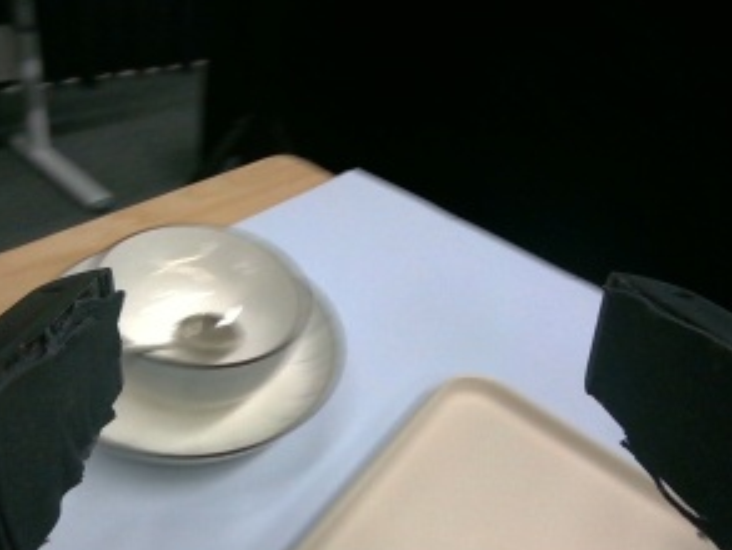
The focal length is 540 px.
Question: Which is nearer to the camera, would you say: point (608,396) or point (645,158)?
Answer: point (608,396)

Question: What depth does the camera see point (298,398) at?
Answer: 30.0 centimetres

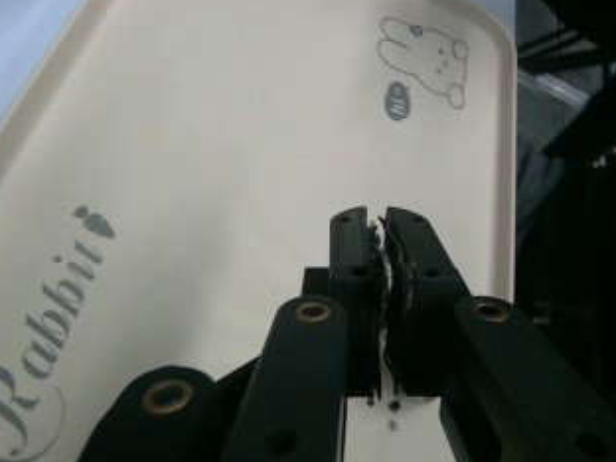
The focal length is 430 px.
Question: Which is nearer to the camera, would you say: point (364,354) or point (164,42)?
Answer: point (364,354)

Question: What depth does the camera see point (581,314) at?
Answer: 28.9 centimetres

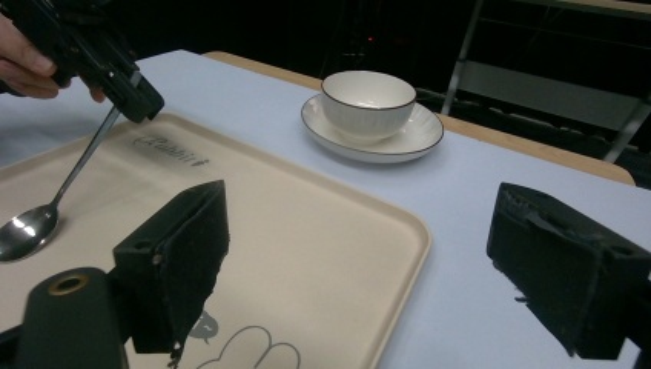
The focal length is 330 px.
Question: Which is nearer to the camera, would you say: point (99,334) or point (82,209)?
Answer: point (99,334)

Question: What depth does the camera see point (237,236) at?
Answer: 28.7 centimetres

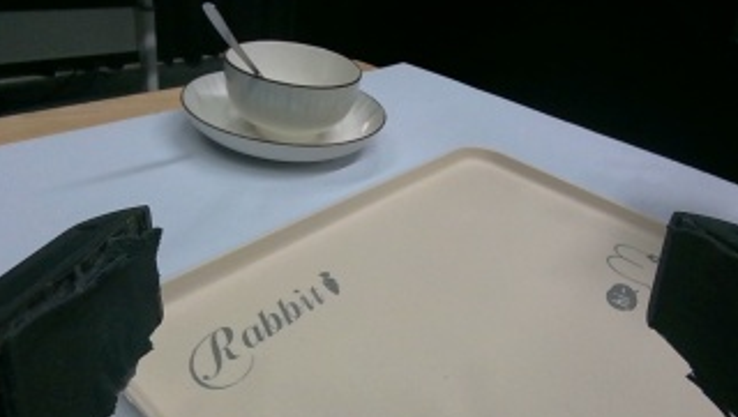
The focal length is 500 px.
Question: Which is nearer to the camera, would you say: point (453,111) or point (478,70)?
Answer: point (453,111)

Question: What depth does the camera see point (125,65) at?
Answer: 216.0 centimetres

